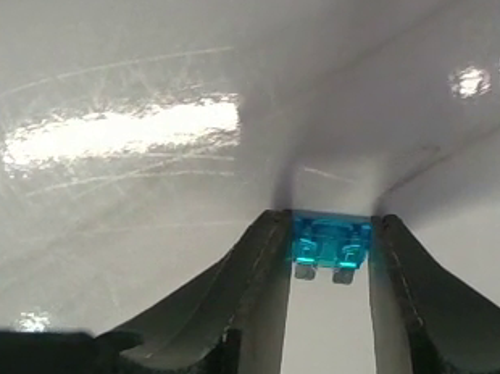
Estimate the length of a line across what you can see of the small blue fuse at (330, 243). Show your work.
Real size ≈ 1.3 cm
Endpoints: (329, 267), (333, 214)
Size in the image = √((333 − 329)² + (267 − 214)²) = 53 px
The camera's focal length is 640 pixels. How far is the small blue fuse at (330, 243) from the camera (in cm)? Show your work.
Distance from the camera = focal length × real size ÷ size in the image = 640 × 1.3 ÷ 53 = 15.7 cm
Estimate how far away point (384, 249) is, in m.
0.12
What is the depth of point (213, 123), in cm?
13.5
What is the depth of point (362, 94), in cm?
13.0
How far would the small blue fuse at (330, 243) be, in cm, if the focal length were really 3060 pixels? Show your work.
Distance from the camera = focal length × real size ÷ size in the image = 3060 × 1.3 ÷ 53 = 75.1 cm
